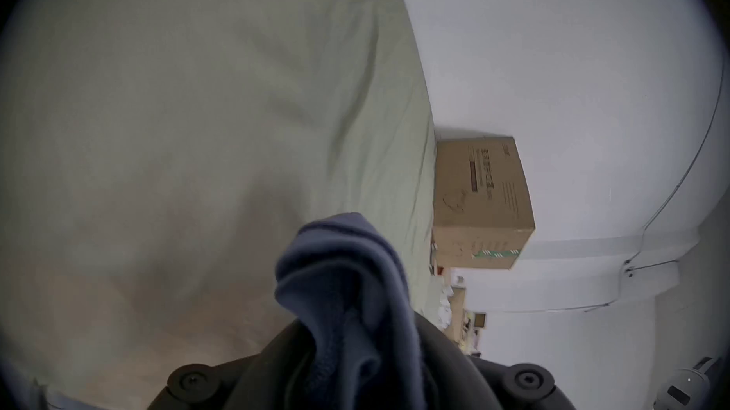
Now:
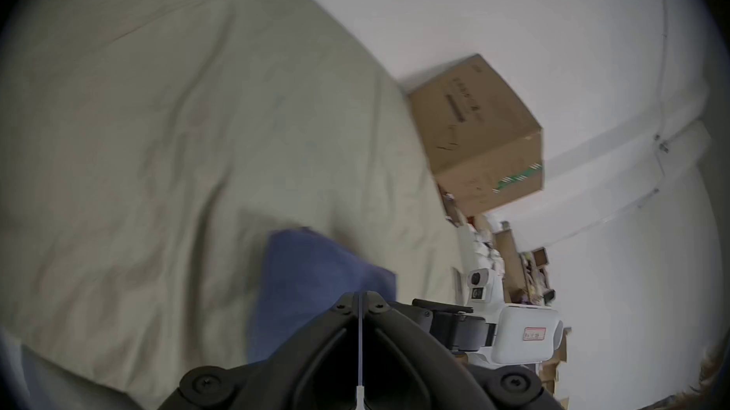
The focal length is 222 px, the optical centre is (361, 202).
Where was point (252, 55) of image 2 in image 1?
[376, 88]
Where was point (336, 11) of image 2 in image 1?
[420, 42]
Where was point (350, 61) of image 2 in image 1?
[419, 106]
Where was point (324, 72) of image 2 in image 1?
[406, 119]
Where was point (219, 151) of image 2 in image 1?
[348, 199]
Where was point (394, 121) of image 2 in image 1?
[427, 172]
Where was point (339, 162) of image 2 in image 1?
[398, 216]
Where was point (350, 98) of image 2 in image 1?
[413, 149]
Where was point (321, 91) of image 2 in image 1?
[402, 141]
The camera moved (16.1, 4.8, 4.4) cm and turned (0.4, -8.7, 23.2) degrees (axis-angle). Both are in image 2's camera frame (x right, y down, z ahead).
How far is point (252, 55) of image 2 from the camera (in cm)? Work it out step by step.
Match in image 1: (376, 88)
Lens distortion: too large to triangulate
Estimated depth ≈ 26.0 cm
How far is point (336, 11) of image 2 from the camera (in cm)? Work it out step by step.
Match in image 1: (420, 42)
Lens distortion: too large to triangulate
Estimated depth ≈ 62.5 cm
